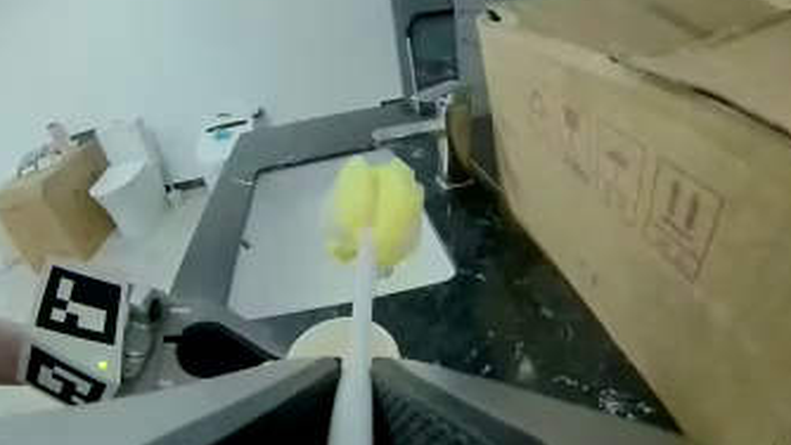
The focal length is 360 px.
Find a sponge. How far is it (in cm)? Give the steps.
Location: (370, 195)
Edges: (325, 206), (419, 217)
Apparent size = sqrt((419 - 325)^2 + (217 - 206)^2) = 95 px
Actual size ≈ 5.0 cm
Depth = focal length * actual size / apparent size = 360 * 5.0 / 95 = 18.9 cm
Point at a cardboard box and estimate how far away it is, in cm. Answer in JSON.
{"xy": [50, 216], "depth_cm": 185.0}
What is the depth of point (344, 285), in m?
0.44
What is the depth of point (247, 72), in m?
2.43
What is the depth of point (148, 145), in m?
2.43
